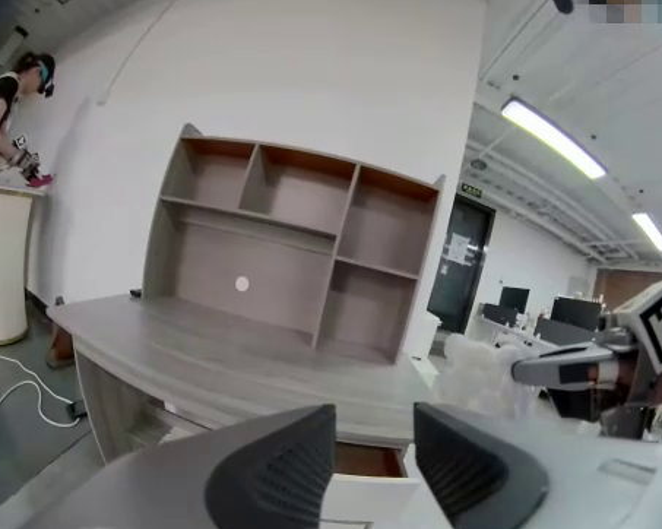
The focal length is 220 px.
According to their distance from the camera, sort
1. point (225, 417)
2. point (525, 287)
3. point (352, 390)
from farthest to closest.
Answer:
1. point (525, 287)
2. point (352, 390)
3. point (225, 417)

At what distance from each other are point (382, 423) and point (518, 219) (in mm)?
4401

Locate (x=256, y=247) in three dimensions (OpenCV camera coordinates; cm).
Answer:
(-25.2, -5.9, 75.4)

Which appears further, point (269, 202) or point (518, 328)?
point (518, 328)

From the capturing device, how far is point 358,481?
22.6cm

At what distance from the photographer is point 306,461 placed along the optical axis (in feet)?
0.213

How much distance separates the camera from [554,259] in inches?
116.27

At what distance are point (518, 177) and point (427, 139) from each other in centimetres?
259.2

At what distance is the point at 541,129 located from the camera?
1.118m

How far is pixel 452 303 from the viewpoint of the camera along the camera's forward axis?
3277mm

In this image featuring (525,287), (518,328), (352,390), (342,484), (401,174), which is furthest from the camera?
(525,287)

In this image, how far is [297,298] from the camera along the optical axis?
743mm

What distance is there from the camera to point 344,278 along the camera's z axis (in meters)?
0.727

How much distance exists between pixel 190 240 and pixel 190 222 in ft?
0.203

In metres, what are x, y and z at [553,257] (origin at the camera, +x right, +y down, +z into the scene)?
(4.209, -0.309, 2.959)

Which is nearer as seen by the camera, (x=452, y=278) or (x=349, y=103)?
(x=349, y=103)

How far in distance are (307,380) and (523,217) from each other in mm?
4332

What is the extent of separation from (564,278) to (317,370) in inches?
206.20

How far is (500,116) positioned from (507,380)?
8.285 ft

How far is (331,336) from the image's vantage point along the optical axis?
0.728m

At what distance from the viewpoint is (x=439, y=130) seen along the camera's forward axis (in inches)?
28.18

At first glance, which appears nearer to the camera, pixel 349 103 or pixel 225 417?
pixel 225 417

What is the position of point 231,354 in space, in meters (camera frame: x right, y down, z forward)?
(-0.232, 0.195, 0.466)
